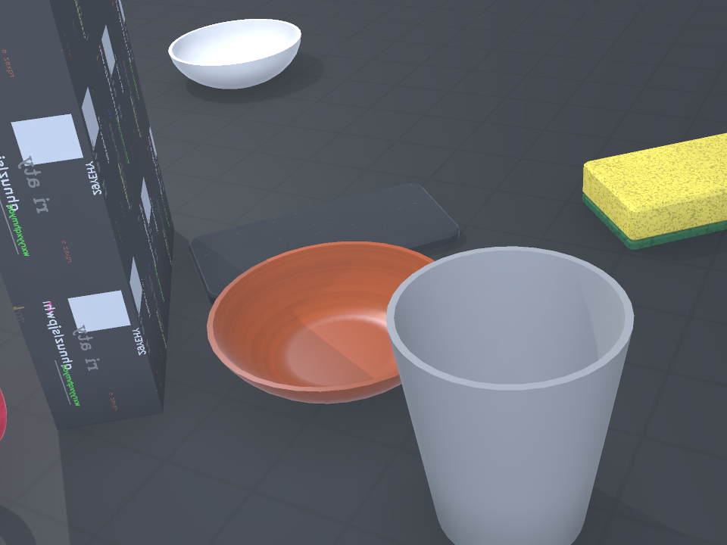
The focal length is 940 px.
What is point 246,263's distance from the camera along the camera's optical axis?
571 millimetres

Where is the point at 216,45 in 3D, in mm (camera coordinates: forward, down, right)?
(883, -213, -137)

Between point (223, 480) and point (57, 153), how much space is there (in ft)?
0.532

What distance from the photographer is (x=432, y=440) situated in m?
0.347

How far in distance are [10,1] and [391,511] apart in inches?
10.11

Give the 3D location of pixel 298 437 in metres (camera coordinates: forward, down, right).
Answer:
(0.449, 0.079, -0.031)

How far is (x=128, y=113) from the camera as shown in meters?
0.510

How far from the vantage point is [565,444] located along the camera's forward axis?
331 mm

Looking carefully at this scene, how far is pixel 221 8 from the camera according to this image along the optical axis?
1040mm

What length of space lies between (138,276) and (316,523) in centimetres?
15.1

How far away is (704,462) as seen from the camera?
1.350ft

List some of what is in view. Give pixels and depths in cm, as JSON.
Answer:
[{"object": "cup", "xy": [510, 433], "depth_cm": 32.3}]

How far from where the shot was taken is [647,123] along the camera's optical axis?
0.698 meters

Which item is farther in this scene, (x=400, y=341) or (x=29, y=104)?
(x=29, y=104)

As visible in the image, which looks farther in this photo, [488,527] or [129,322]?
[129,322]

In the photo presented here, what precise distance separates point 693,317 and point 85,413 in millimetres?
317

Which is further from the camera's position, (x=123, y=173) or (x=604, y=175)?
(x=604, y=175)

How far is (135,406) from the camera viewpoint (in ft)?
1.536
